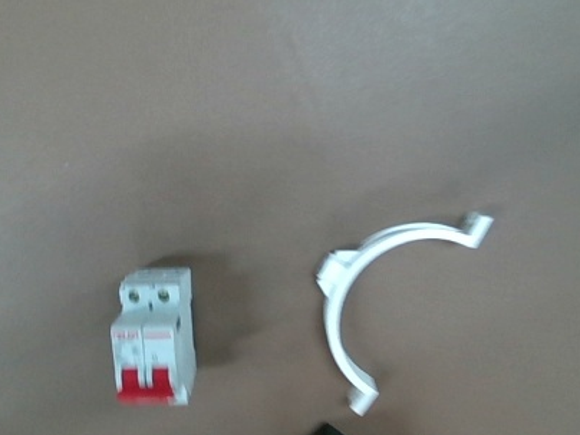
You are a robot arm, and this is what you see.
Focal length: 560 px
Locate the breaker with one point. (154, 338)
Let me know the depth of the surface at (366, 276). 36.3cm
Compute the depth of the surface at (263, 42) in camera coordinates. 33.3cm
